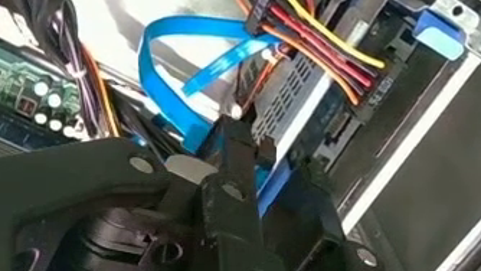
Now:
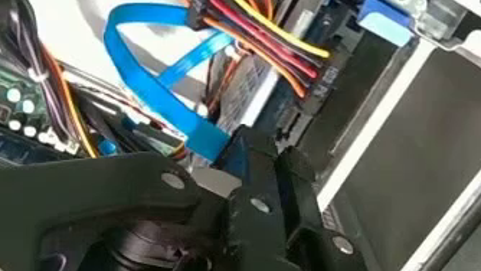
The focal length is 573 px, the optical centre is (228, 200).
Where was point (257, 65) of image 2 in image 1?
[300, 70]
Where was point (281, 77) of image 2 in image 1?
[334, 83]
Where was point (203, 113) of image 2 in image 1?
[237, 113]
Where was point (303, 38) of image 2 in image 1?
[356, 47]
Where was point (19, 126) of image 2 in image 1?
[45, 119]
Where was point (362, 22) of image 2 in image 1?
[418, 35]
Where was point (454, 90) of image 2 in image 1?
[478, 99]
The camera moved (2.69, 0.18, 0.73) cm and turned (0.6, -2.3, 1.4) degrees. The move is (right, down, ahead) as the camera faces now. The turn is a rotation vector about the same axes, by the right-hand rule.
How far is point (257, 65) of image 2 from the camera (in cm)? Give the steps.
Same point in image 1: (300, 70)
Lens distortion: small
Without the rotation = (300, 70) rotated by (-0.6, 2.3, -1.4) degrees = (320, 74)
Parallax in x = 320 − 257 = 63 px
Pixels from centre = 320 − 228 = 92 px
Depth = (focal length × move right − pixels from centre × move ahead) ÷ parallax = (573 × 2.69 − 92 × 0.73) ÷ 63 = (1541.37 − 67.16) ÷ 63 = 1474.21 ÷ 63 = 23.4 cm
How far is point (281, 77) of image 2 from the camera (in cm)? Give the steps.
Same point in image 1: (334, 83)
Lens distortion: small
Without the rotation = (334, 83) rotated by (-0.6, 2.3, -1.4) degrees = (355, 85)
Parallax in x = 355 − 281 = 74 px
Pixels from centre = 355 − 228 = 127 px
Depth = (focal length × move right − pixels from centre × move ahead) ÷ parallax = (573 × 2.69 − 127 × 0.73) ÷ 74 = (1541.37 − 92.71) ÷ 74 = 1448.66 ÷ 74 = 19.6 cm
